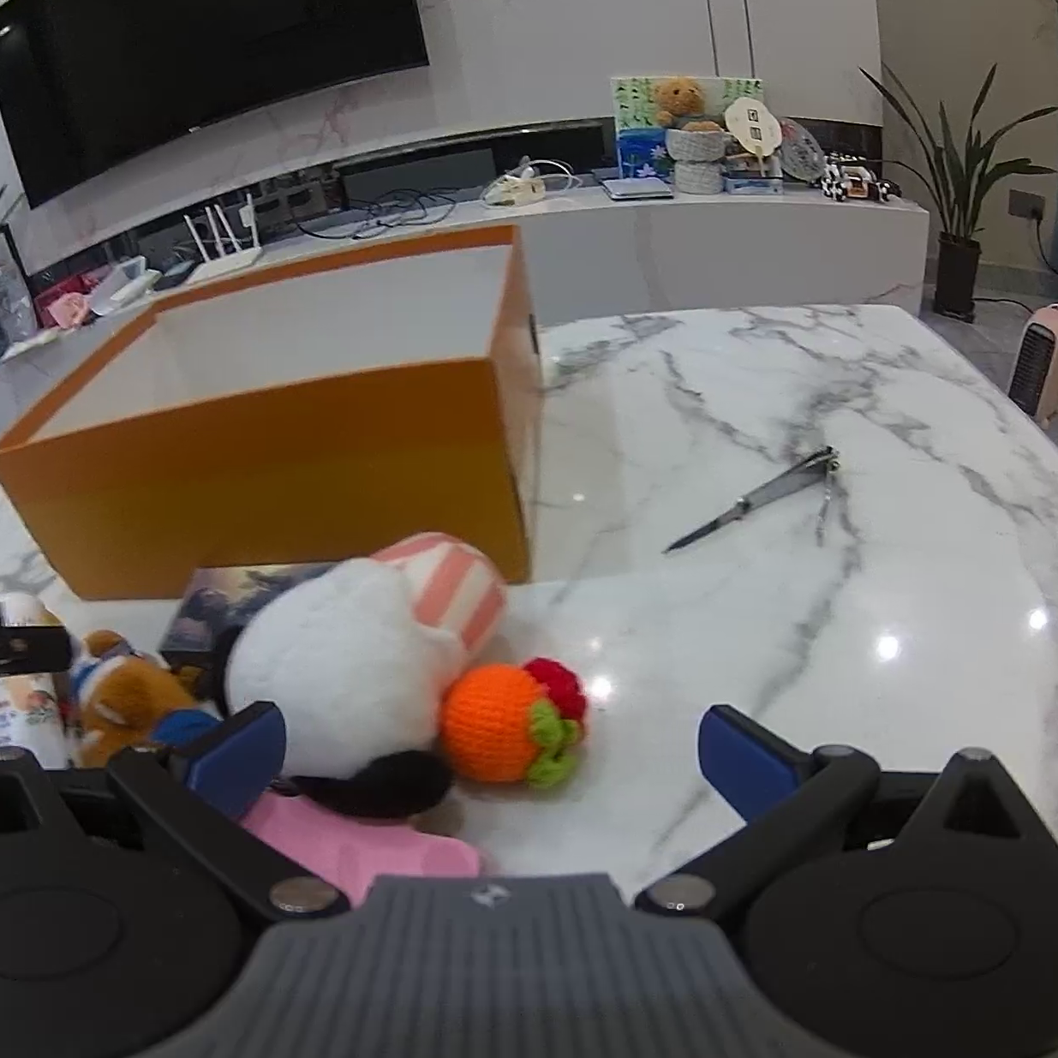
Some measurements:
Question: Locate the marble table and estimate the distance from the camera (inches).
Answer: (848, 665), 9.4 inches

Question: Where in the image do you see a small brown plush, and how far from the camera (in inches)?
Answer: (128, 695), 7.4 inches

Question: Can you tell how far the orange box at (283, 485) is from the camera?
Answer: 10.8 inches

